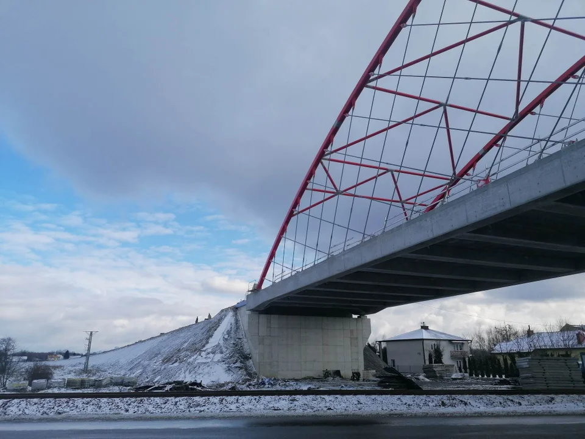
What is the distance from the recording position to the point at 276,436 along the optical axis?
12.0m

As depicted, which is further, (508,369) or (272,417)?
(508,369)

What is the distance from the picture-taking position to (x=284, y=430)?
1308 centimetres

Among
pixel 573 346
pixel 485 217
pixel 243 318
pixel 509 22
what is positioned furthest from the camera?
pixel 573 346

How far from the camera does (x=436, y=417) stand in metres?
16.8

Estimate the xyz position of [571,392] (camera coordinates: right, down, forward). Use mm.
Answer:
(14740, 9114, 23312)

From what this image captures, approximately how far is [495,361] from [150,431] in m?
44.6

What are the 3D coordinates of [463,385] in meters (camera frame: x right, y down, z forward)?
(13.01, 12.59, 33.62)

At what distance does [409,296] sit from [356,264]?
10586mm

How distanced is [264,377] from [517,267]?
2245cm

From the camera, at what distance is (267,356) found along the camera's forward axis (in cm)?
3759

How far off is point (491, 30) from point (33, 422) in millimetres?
26384

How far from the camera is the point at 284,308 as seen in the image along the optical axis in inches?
1518

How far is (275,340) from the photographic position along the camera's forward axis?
3844cm

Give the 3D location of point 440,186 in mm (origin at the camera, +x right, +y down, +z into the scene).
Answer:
(9855, -2174, 29469)

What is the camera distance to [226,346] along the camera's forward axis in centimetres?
3847

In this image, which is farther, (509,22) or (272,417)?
(509,22)

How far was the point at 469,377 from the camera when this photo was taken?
157 feet

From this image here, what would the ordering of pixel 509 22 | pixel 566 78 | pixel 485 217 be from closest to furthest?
pixel 485 217
pixel 509 22
pixel 566 78

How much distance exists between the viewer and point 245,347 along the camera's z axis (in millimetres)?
39000

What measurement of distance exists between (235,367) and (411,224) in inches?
884

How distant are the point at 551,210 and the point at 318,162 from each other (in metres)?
24.1

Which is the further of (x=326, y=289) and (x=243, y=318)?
(x=243, y=318)
